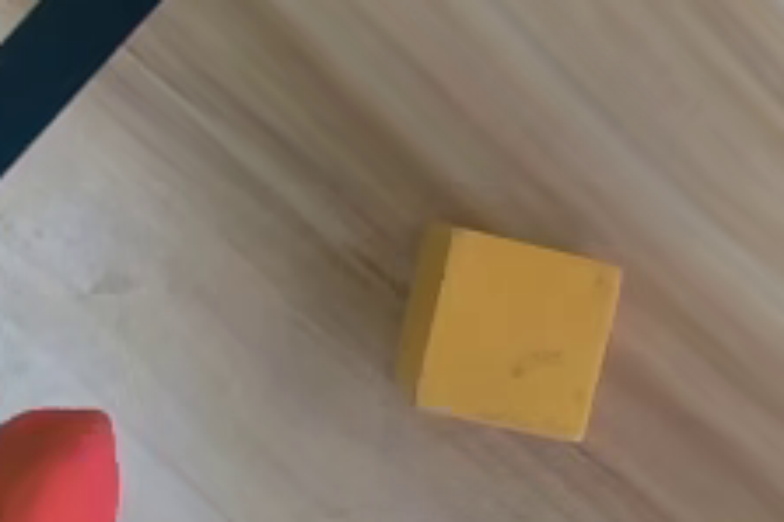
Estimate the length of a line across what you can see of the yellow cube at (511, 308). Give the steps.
Real size ≈ 4.0 cm
Opposite edges: (485, 423), (526, 246)
Size in the image = sqrt((526 - 485)^2 + (423 - 246)^2) = 182 px
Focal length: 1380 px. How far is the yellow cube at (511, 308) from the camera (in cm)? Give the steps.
Depth = focal length * real size / size in the image = 1380 * 4.0 / 182 = 30.3 cm
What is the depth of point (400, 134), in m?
0.330
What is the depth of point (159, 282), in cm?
32.5
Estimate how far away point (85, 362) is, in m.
0.325
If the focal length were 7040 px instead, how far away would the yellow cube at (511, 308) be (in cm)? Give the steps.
Depth = focal length * real size / size in the image = 7040 * 4.0 / 182 = 154.7 cm
